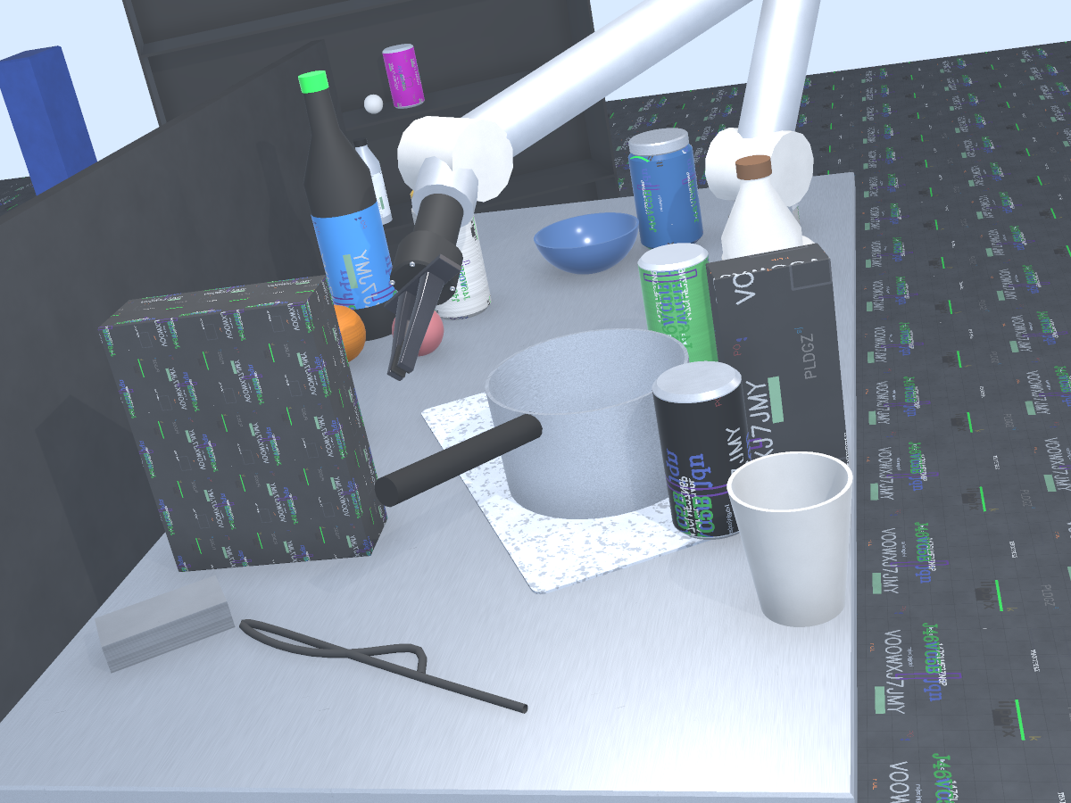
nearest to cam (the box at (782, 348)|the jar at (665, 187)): box
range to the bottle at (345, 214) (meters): 1.5
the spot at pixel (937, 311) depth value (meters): 3.1
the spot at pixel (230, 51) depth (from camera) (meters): 2.8
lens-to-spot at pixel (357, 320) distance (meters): 1.5
